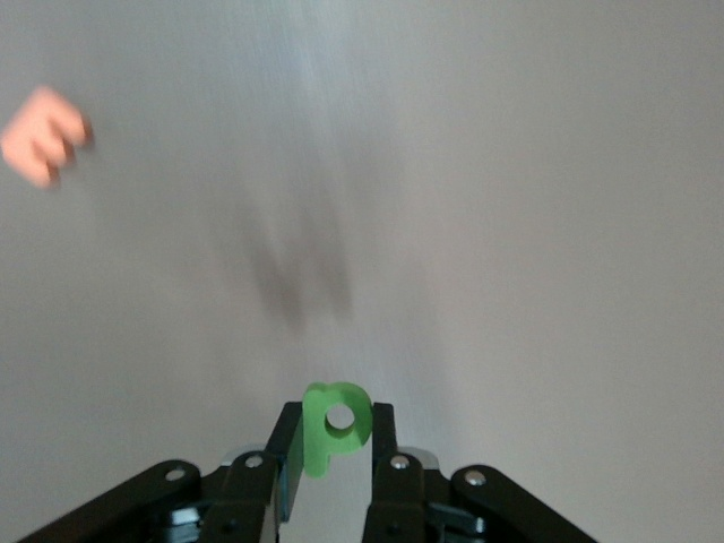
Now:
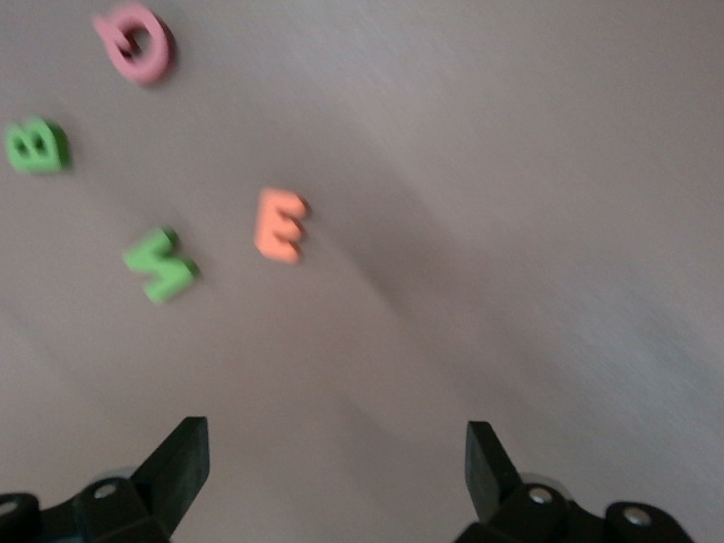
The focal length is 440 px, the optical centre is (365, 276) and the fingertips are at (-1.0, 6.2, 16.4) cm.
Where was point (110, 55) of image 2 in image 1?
out of view
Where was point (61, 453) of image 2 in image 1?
out of view
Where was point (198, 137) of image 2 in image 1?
out of view
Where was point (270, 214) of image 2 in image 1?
[39, 120]
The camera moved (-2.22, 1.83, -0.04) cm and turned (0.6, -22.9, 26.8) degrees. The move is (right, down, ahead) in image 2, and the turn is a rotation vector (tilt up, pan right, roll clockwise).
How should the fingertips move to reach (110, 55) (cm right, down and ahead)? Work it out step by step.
Same point in image 1: out of view, so can't triangulate
Depth by eye ≈ 21.3 cm
Right of the camera ≈ -12.5 cm
Down from the camera ≈ -10.8 cm
From the fingertips = (right, down, depth) - fingertips = (-12.5, -10.8, 21.3) - (-1.0, 6.2, 16.4) = (-11.5, -17.0, 4.9) cm
Would the fingertips close on that exact spot? no
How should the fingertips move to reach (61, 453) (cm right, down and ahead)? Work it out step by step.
Same point in image 1: out of view, so can't triangulate
Depth by eye ≈ 28.9 cm
Right of the camera ≈ -20.2 cm
Down from the camera ≈ 11.8 cm
From the fingertips = (right, down, depth) - fingertips = (-20.2, 11.8, 28.9) - (-1.0, 6.2, 16.4) = (-19.2, 5.6, 12.5) cm
Would the fingertips close on that exact spot? no
